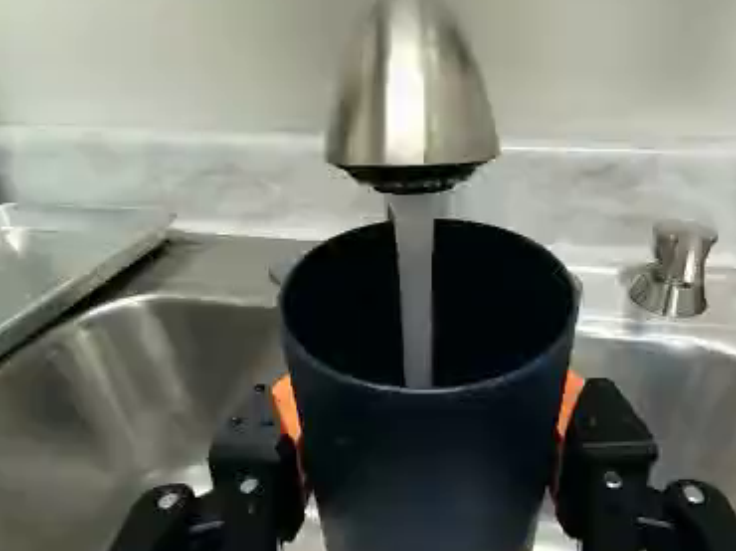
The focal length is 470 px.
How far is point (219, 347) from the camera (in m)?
0.392
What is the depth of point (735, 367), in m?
0.297
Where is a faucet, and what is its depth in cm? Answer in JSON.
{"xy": [667, 287], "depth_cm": 34.0}
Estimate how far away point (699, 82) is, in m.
0.374
